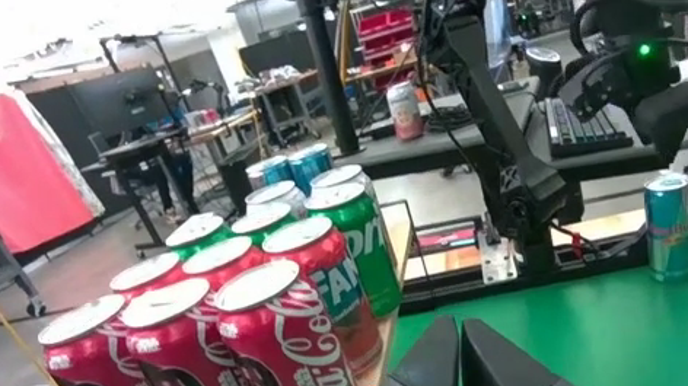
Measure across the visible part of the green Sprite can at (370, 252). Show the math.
Physical size ~ 12.1 cm
Edges: (328, 189), (400, 297)
Size in the image = sqrt((400 - 328)**2 + (297 - 189)**2) = 130 px
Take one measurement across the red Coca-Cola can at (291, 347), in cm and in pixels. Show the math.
Physical size ~ 5.9 cm
Edges: (245, 375), (331, 324)
Size in the image = sqrt((331 - 245)**2 + (375 - 324)**2) = 100 px
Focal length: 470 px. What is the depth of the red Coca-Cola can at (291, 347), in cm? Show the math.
Depth = focal length * physical size / size in the image = 470 * 5.9 / 100 = 27.7 cm
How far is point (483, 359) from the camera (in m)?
0.08
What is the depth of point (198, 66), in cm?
480.9
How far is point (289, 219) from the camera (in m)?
0.41
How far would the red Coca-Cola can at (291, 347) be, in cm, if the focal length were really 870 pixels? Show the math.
Depth = focal length * physical size / size in the image = 870 * 5.9 / 100 = 51.3 cm
